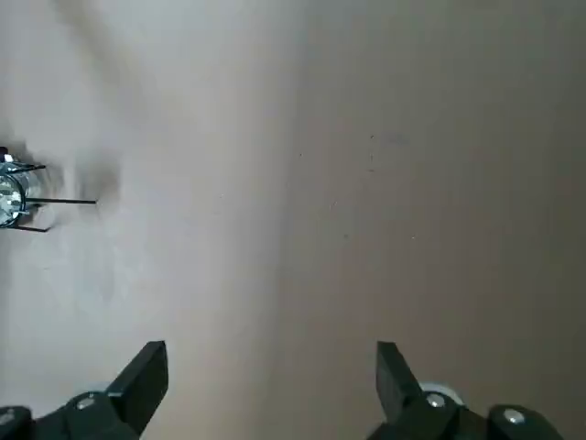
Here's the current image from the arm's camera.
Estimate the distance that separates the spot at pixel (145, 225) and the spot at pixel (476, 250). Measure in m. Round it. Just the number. 0.57
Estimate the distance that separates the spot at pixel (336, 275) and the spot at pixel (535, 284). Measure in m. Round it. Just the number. 0.33
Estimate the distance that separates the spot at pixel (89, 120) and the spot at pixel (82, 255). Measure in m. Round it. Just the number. 0.24
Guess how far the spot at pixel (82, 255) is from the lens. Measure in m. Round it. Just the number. 0.63
